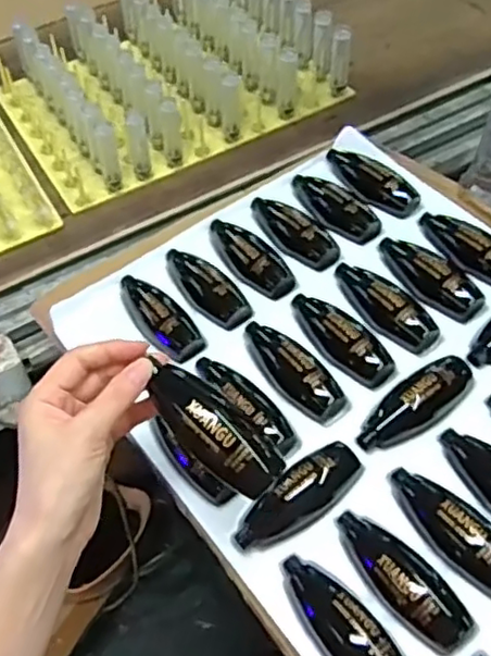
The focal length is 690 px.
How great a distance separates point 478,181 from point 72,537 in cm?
51.7

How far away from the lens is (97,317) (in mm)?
602

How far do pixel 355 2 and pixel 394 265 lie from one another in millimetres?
591

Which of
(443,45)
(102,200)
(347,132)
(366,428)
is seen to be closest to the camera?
(366,428)

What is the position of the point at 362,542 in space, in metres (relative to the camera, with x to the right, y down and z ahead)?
(0.080, 0.148, 0.480)

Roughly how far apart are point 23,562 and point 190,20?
82.6cm

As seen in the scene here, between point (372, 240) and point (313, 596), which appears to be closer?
point (313, 596)

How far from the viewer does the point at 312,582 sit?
46.4cm

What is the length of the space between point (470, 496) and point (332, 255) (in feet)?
0.781

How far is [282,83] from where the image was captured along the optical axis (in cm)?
83.6

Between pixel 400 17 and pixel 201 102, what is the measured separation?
0.357 metres

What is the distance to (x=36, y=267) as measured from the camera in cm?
73.1

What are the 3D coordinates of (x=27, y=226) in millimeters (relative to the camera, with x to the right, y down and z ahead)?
(-244, -112, 754)

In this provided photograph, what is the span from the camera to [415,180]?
2.230ft

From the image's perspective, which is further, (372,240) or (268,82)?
(268,82)

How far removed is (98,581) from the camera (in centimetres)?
111.4

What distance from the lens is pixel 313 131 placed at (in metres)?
0.859

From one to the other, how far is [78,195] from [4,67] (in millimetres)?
271

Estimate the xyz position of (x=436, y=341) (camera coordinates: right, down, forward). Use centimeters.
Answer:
(15.4, 1.1, 57.6)

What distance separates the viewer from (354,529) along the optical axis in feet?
1.586

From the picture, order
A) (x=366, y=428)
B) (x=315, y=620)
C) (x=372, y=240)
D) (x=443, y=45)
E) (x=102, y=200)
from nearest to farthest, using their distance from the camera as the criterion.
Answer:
(x=315, y=620)
(x=366, y=428)
(x=372, y=240)
(x=102, y=200)
(x=443, y=45)

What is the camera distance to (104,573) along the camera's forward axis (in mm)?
1116
